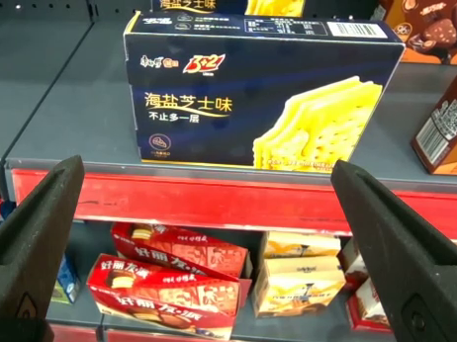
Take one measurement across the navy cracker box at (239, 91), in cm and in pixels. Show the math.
Physical span ≈ 15.2 cm
Opposite edges: (131, 86), (379, 98)
Apparent span = √((379 - 131)² + (98 - 86)²) = 248 px
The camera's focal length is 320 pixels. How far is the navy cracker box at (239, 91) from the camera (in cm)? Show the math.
Distance = focal length · physical span / apparent span = 320 · 15.2 / 248 = 19.6 cm
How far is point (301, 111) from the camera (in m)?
0.20
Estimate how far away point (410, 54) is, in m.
0.34
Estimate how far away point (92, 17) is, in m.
0.44
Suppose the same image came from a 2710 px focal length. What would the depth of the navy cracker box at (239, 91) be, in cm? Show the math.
Distance = focal length · physical span / apparent span = 2710 · 15.2 / 248 = 166.1 cm
